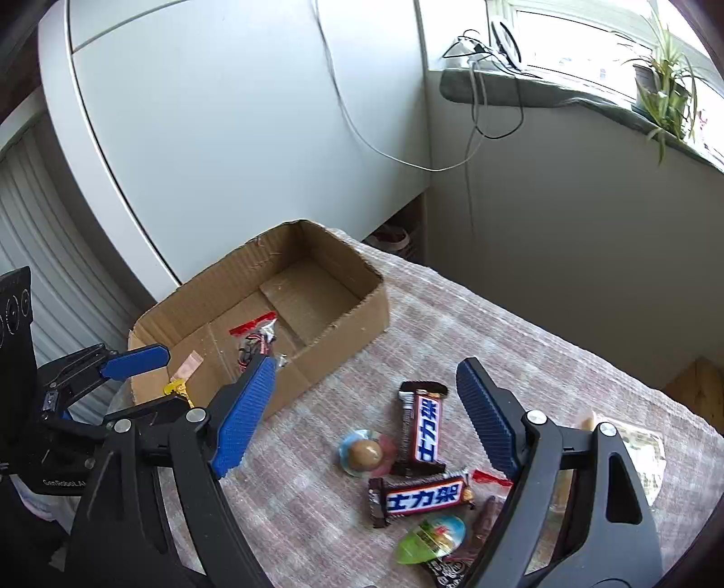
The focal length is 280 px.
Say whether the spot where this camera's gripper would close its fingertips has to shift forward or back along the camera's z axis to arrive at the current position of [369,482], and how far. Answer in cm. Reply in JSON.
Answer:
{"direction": "forward", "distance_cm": 4.0}

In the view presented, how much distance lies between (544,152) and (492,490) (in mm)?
569

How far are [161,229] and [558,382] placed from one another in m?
0.457

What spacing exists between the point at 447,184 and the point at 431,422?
612 mm

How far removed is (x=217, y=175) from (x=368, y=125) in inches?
11.41

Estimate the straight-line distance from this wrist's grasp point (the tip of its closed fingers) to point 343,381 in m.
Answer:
0.125

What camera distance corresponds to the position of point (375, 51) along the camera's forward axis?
372mm

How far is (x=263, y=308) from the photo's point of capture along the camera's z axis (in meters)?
0.313

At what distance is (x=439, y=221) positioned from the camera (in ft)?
2.473

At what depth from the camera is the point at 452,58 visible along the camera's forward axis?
1.524ft

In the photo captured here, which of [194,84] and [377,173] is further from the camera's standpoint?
[377,173]

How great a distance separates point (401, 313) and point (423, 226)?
1.895 feet

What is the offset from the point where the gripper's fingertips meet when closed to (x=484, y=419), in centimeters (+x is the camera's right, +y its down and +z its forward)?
(4.1, 1.1, -4.6)

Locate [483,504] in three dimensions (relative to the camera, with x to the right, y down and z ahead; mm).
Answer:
(87, 160, 143)

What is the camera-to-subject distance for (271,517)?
15.7 centimetres

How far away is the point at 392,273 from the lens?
12.62 inches

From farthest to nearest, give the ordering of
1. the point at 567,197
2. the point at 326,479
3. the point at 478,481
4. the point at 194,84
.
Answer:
the point at 567,197 > the point at 194,84 > the point at 326,479 > the point at 478,481

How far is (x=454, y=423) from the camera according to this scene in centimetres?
19.9

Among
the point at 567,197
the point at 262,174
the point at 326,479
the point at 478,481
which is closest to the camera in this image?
the point at 478,481

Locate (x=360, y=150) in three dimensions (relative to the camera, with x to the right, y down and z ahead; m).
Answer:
(-0.006, -0.247, 0.469)

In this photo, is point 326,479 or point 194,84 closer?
point 326,479

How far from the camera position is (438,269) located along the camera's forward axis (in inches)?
34.65

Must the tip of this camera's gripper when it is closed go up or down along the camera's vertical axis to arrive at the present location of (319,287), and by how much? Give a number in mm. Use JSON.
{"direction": "up", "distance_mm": 34}

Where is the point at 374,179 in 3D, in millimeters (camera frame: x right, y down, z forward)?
(22, -213, 530)

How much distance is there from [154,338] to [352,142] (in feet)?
1.422

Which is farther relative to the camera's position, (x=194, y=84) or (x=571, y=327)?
(x=571, y=327)

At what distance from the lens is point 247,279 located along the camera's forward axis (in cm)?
32.4
